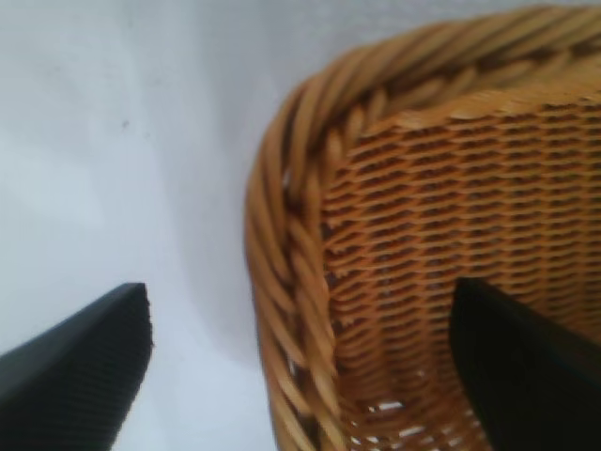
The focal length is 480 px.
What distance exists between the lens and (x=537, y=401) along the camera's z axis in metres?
0.085

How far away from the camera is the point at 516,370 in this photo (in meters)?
0.093

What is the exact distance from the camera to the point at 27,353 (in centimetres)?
8.4

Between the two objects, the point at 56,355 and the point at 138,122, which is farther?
the point at 138,122

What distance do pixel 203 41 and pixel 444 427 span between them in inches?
7.32

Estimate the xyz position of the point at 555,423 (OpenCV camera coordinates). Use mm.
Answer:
(40, 34, 79)

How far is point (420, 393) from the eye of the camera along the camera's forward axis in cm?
21.8

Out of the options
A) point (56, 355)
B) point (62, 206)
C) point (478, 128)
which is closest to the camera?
point (56, 355)

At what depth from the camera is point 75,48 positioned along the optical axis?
0.164 meters

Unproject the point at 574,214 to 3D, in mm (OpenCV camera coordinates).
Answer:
(122, 1, 223)

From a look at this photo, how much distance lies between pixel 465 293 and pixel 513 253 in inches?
4.64

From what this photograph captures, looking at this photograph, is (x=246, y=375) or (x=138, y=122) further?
(x=246, y=375)

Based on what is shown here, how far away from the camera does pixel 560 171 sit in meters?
0.213

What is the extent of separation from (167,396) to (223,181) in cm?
9.4

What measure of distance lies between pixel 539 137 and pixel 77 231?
0.188m

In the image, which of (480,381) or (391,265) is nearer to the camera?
(480,381)

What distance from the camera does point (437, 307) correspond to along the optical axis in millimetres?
213

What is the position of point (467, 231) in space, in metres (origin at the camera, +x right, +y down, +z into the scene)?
(0.068, 0.008, 0.207)

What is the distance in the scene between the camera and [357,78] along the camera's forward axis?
18.6 centimetres

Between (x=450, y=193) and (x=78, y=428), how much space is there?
0.159 metres

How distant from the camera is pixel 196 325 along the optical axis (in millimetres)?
201

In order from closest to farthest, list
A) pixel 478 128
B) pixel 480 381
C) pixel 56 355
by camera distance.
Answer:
pixel 56 355 → pixel 480 381 → pixel 478 128

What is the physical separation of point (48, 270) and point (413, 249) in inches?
5.56
